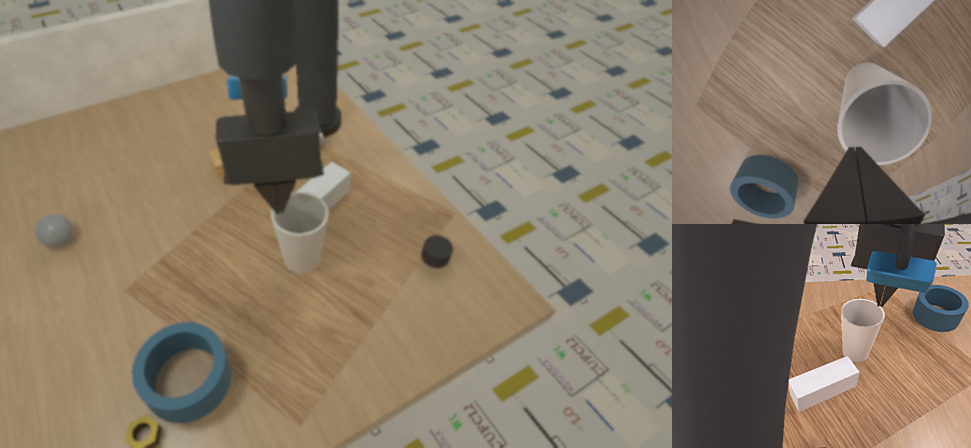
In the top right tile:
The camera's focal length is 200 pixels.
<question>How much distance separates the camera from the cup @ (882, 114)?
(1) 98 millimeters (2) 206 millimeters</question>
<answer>2</answer>
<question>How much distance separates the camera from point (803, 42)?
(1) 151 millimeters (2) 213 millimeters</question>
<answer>2</answer>
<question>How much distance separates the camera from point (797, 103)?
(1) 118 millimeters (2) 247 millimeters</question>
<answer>2</answer>
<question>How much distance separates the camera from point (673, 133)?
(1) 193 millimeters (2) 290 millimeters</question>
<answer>2</answer>
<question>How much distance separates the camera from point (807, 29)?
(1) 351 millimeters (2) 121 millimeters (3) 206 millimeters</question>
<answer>3</answer>
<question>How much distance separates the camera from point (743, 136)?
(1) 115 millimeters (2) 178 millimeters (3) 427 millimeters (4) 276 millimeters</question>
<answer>4</answer>
